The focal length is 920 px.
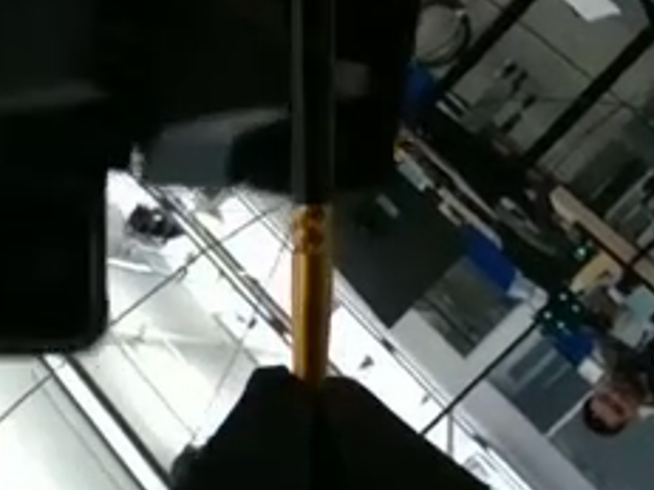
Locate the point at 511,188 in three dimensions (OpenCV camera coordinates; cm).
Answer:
(62.9, -19.8, 330.6)

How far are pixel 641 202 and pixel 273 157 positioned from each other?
10.090ft

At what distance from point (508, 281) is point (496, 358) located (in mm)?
493

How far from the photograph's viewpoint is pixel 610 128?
131.82 inches

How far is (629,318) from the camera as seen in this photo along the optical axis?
3145 millimetres

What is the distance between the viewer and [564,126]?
3.42m

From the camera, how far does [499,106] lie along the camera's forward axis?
3612 millimetres

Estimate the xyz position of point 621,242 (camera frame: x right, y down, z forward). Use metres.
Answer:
(0.921, -0.008, 3.035)

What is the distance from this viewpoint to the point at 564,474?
3726 millimetres

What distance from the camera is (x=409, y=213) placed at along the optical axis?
124.86 inches

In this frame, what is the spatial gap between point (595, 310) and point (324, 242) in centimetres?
323.3

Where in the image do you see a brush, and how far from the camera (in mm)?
(307, 160), 103 mm

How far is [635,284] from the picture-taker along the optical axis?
10.014 feet

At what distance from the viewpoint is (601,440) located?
12.132ft

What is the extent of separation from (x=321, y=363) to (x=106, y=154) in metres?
0.14
